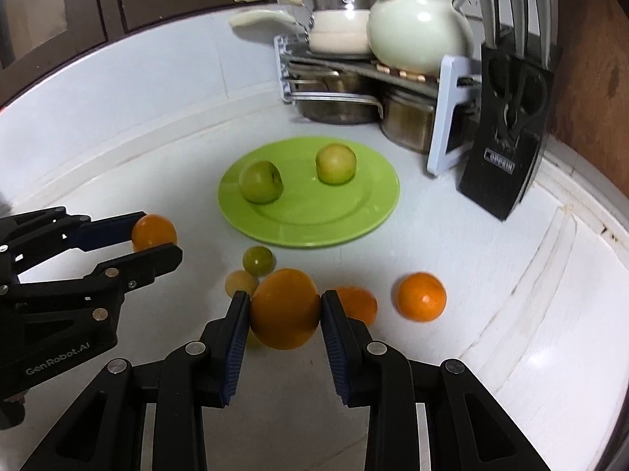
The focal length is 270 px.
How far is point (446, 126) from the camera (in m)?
0.261
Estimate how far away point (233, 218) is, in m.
0.283
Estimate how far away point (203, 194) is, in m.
0.354
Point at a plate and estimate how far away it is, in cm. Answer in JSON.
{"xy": [325, 218], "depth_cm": 28.6}
